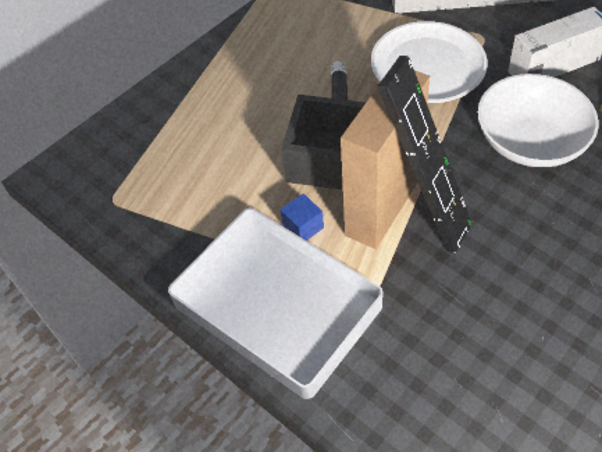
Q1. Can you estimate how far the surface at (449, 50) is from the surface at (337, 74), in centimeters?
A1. about 14.6 centimetres

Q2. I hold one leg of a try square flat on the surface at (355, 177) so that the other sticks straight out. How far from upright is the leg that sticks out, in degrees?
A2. about 90 deg

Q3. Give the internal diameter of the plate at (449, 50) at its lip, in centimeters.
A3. about 13.0 centimetres

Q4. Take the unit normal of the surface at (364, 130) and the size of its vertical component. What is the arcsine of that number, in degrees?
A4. about 90 deg

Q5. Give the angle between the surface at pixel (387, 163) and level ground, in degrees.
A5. about 90 deg

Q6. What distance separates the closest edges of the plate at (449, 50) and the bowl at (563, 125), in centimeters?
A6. about 3.0 centimetres

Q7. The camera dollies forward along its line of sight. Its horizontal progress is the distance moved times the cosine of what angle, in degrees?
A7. about 55 deg

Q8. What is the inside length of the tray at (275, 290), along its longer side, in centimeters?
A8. about 16.1 centimetres

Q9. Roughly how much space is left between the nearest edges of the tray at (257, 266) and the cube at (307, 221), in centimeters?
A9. about 0.6 centimetres

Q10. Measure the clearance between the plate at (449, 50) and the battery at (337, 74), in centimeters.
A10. about 2.9 centimetres

